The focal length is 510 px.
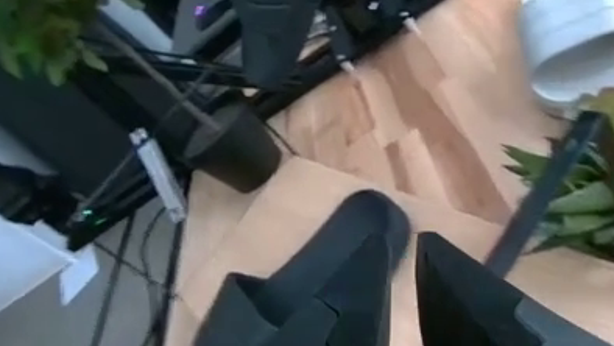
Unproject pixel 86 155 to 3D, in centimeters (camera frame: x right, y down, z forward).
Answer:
(-137.5, -11.4, 331.7)

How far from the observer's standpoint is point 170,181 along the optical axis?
31.81 inches

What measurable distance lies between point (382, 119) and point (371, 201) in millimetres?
230

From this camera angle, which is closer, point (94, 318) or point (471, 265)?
point (471, 265)

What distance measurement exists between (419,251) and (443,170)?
1.348 ft

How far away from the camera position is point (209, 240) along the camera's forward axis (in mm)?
688

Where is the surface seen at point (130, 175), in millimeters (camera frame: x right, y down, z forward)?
(-308, 4, 923)

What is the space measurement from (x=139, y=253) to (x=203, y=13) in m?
0.584

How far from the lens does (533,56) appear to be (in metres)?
0.445

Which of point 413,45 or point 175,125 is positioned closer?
point 413,45

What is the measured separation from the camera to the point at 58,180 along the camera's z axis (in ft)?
2.996

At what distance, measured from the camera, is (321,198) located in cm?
50.2

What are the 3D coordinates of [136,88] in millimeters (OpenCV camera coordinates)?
(-245, -123, 756)

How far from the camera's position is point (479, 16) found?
0.624 meters

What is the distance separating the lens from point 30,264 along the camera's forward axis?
3533 mm

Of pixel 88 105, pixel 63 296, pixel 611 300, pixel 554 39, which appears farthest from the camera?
pixel 63 296

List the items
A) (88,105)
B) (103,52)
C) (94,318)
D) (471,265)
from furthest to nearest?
(94,318)
(88,105)
(103,52)
(471,265)

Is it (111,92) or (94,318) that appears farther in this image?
(94,318)

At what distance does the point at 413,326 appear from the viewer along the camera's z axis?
1.131 ft

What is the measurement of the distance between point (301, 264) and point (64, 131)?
3.170m

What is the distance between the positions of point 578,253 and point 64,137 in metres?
3.367

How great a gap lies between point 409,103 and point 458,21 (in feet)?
0.491

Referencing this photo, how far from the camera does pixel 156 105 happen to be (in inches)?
30.62
